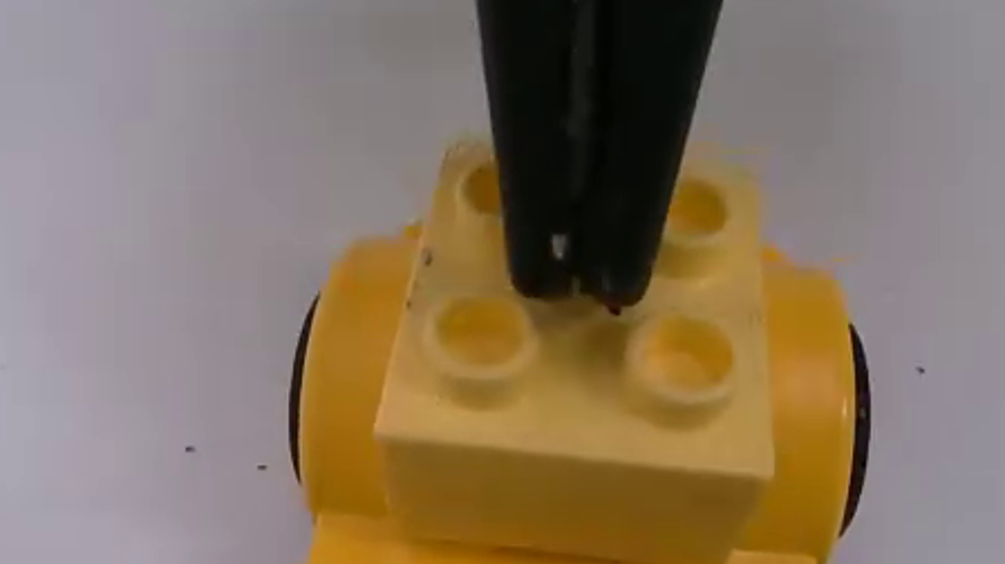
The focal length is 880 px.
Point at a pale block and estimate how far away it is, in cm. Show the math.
Pixel: (574, 489)
Edges: (396, 333), (771, 383)
Size in the image = sqrt((771 - 396)^2 + (383 - 333)^2) = 378 px
Actual size ≈ 3.2 cm
Depth = focal length * actual size / size in the image = 880 * 3.2 / 378 = 7.4 cm
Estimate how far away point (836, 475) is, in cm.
8.6
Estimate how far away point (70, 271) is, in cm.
13.7
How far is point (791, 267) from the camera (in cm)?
9.7
